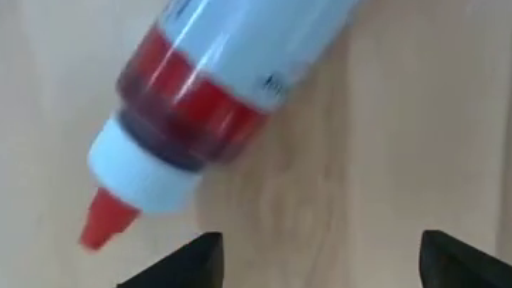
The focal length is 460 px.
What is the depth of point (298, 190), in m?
0.138
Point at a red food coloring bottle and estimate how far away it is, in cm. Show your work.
Location: (250, 13)
Edges: (165, 7), (283, 101)
Size in pixels = sqrt((283 - 165)^2 + (101 - 7)^2) = 151 px
Physical size: about 3.3 cm
Depth = focal length * physical size / size in pixels = 460 * 3.3 / 151 = 10.1 cm
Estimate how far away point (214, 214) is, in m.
0.142
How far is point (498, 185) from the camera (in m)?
0.134
